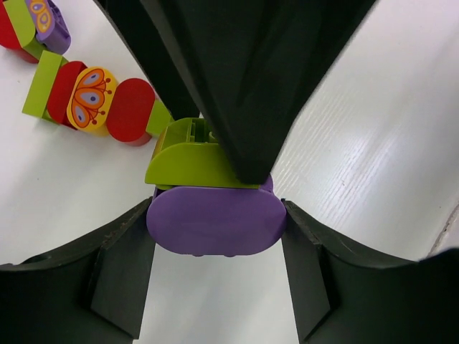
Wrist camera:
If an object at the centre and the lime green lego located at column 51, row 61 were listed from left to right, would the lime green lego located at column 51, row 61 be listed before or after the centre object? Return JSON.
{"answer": "before"}
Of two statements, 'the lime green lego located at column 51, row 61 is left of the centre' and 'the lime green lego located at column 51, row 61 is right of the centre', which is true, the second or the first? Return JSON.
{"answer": "the first"}
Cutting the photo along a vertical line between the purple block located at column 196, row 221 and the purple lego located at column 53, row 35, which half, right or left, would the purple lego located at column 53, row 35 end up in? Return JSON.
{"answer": "left"}
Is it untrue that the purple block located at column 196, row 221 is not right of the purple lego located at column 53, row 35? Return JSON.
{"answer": "yes"}
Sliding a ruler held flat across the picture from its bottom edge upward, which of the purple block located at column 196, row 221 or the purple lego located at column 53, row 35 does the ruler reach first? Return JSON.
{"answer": "the purple block"}
